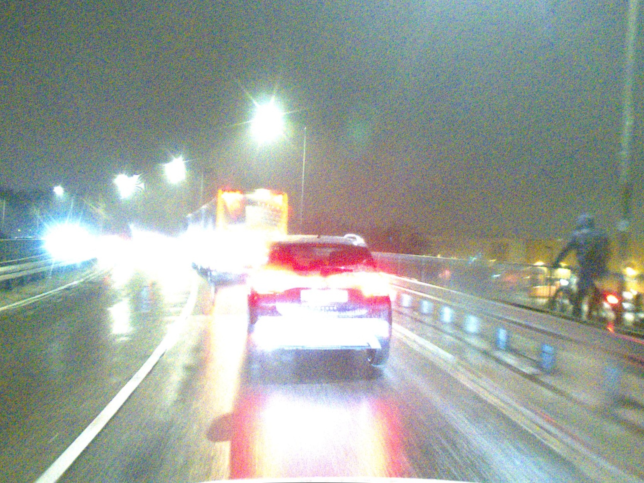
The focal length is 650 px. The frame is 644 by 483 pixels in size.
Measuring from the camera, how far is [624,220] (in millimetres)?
11184

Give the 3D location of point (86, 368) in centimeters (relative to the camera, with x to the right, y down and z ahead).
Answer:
(-275, 141, 756)

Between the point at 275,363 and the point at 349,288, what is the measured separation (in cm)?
108

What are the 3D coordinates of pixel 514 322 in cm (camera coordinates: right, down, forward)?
(236, 95, 803)

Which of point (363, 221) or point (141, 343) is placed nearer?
point (363, 221)

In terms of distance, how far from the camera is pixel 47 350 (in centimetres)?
898

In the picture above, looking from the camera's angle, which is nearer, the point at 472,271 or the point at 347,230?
the point at 347,230

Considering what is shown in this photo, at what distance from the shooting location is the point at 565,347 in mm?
6622

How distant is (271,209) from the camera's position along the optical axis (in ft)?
72.4

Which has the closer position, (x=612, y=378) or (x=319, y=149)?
(x=612, y=378)

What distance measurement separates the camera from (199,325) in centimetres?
1146

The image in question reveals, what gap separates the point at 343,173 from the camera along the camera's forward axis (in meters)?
7.02

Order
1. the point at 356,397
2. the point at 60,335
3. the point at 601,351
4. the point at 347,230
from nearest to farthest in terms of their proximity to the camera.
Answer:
the point at 601,351, the point at 356,397, the point at 347,230, the point at 60,335

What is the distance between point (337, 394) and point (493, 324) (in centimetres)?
254

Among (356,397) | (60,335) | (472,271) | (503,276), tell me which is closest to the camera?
(356,397)

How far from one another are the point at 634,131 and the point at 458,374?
614 centimetres

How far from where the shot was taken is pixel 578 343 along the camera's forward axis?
647 centimetres

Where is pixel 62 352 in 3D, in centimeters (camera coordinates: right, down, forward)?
(-354, 145, 884)

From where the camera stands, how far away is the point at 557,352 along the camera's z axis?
728 centimetres

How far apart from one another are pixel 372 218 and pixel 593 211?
452 centimetres

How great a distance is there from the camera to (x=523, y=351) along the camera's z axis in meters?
8.76

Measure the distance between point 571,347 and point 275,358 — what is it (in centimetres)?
300

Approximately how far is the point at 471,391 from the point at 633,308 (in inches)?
204
